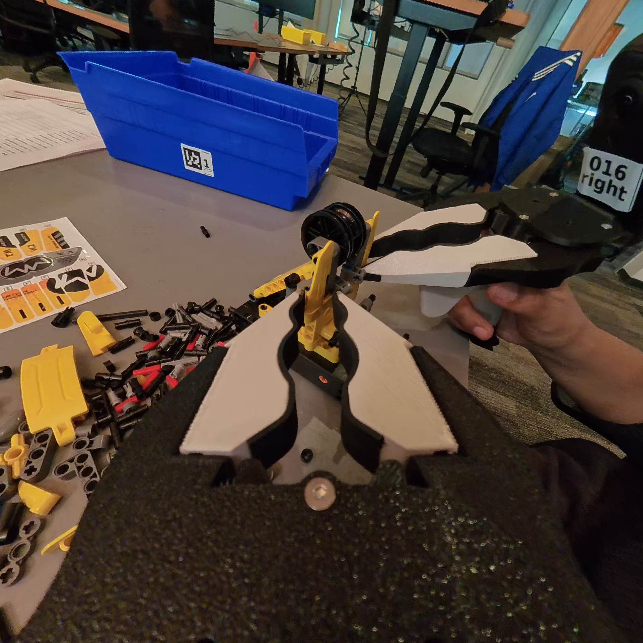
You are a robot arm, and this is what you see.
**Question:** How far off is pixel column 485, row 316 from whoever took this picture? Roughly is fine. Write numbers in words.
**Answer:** Nine inches.

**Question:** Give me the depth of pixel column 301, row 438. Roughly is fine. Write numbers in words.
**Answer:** Seven inches.

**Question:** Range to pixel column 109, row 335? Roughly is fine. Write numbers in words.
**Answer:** Seven inches.

